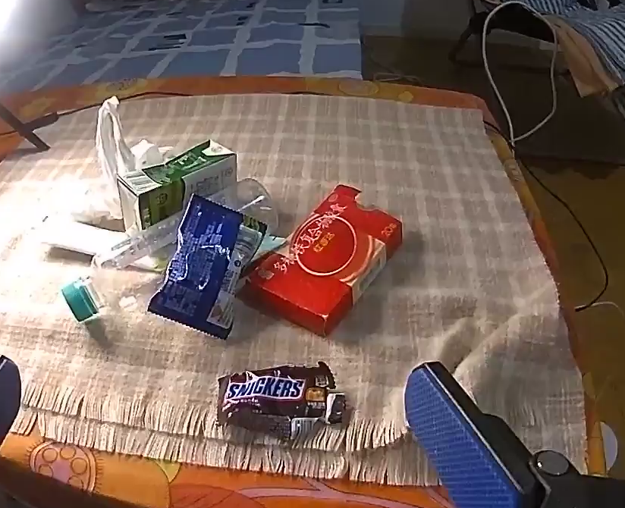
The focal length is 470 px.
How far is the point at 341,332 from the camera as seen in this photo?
35.4cm

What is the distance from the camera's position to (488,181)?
50.9 cm

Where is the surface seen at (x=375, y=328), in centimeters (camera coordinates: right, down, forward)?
(5.0, 5.7, 35.7)

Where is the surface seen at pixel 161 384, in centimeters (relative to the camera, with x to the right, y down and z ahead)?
(-10.7, 9.7, 32.0)

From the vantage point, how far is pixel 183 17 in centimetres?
114.4

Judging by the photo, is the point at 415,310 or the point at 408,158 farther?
the point at 408,158

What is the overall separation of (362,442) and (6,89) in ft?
3.423

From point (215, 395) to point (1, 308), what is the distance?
22.2cm

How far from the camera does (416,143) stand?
0.563 meters

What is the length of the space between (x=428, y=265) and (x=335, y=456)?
0.634 ft

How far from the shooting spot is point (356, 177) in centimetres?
50.7

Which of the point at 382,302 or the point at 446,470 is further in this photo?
the point at 382,302

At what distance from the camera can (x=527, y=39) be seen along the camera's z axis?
5.842ft

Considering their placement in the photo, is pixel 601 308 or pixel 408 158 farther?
pixel 601 308

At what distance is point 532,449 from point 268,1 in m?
1.302

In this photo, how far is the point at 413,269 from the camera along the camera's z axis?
409 millimetres

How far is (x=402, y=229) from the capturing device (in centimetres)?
42.4

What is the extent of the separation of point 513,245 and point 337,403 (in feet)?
0.803

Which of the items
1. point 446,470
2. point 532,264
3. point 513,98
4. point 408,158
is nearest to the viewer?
point 446,470

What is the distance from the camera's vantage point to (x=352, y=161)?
0.528m

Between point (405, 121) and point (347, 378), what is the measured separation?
15.51 inches

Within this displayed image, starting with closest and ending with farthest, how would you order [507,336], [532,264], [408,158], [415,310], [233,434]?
[233,434] → [507,336] → [415,310] → [532,264] → [408,158]

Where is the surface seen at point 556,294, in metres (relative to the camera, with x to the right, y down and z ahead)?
(0.199, 0.035, 0.340)
